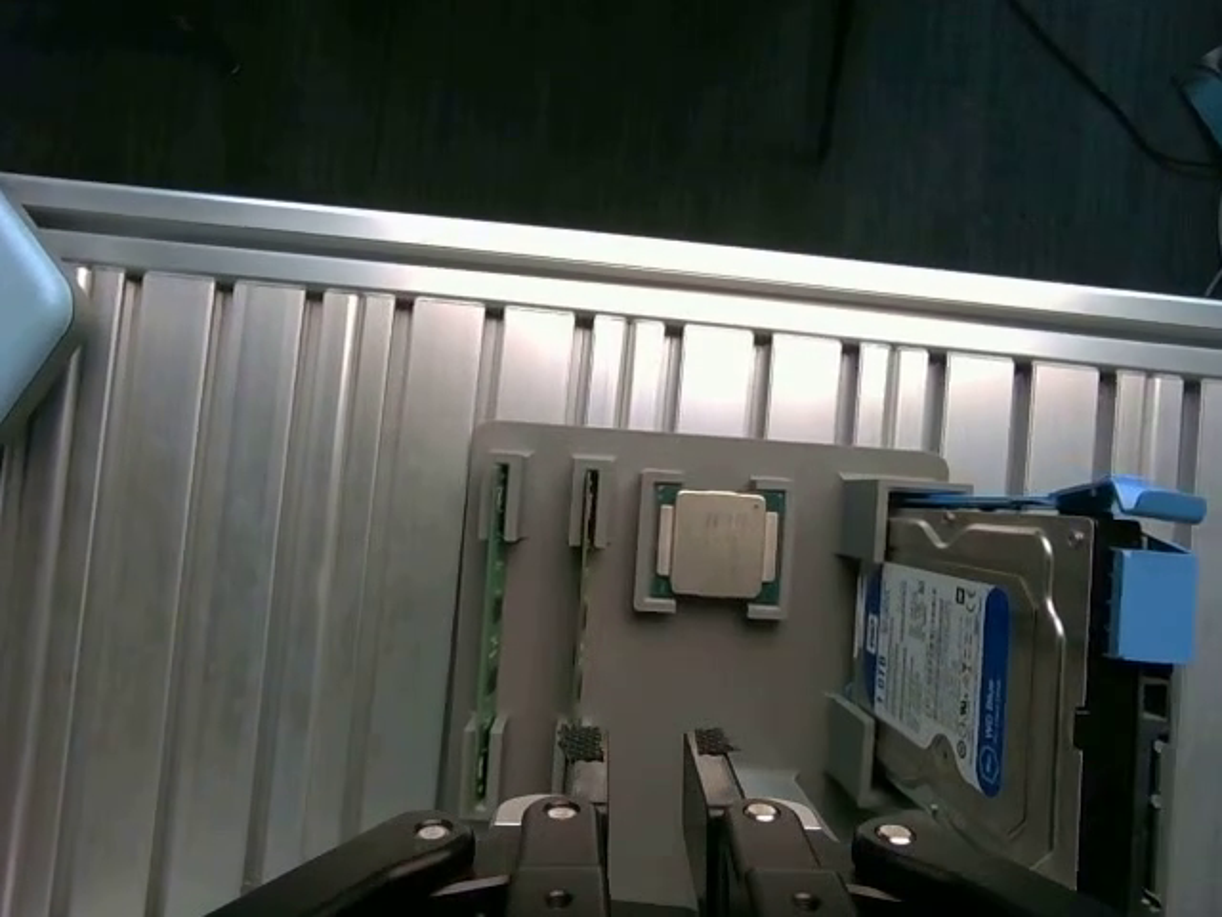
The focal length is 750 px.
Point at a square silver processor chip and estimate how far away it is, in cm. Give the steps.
Position in the image: (718, 545)
Edges: (716, 597), (721, 492)
Size in the image = sqrt((721 - 716)^2 + (597 - 492)^2) = 105 px
Real size: about 4.3 cm
Depth = focal length * real size / size in the image = 750 * 4.3 / 105 = 30.7 cm
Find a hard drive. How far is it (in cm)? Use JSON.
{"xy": [974, 616], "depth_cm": 22.4}
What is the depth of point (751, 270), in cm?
33.6
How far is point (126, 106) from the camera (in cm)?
117.8
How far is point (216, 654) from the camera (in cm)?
32.1
